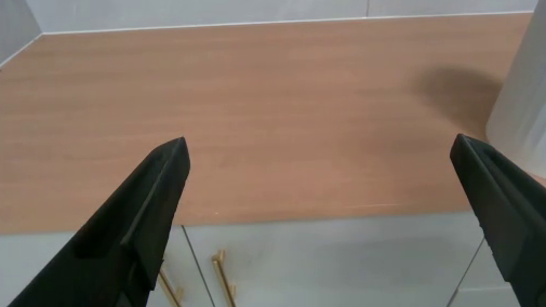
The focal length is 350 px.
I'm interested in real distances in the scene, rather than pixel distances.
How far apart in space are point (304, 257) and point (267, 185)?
0.122 metres

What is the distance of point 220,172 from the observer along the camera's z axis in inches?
18.44

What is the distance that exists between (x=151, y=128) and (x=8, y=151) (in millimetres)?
207

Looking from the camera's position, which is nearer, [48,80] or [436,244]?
[436,244]

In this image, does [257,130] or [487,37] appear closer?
[257,130]

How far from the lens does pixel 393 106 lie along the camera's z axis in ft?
1.846

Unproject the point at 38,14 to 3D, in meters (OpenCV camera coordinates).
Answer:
(-0.549, -0.326, 0.856)

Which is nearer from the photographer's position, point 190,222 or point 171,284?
point 190,222

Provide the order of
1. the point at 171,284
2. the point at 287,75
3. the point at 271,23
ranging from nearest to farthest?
1. the point at 171,284
2. the point at 287,75
3. the point at 271,23

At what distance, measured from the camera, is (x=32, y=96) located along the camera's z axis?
0.653 metres

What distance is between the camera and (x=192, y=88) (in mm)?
640

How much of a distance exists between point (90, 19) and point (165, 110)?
17.73 inches

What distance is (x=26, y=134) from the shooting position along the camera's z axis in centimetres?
56.5

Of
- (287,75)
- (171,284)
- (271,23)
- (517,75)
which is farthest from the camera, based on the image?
(271,23)

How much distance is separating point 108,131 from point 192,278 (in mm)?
260

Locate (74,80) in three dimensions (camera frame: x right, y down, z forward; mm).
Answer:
(-377, -139, 690)

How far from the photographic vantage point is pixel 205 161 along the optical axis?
1.592 feet

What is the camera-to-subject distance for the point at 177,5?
841 millimetres

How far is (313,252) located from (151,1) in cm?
69.4

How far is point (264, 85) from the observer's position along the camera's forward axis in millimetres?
634

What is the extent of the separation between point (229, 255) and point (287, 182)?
0.127 m

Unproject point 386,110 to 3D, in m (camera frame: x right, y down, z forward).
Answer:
(0.183, -0.069, 0.553)

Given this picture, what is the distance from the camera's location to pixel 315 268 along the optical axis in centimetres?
50.3
